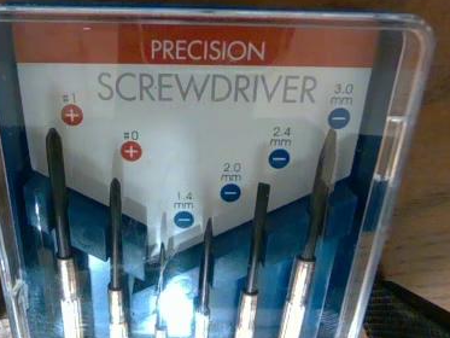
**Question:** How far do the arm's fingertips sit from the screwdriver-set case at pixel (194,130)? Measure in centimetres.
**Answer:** 4.7

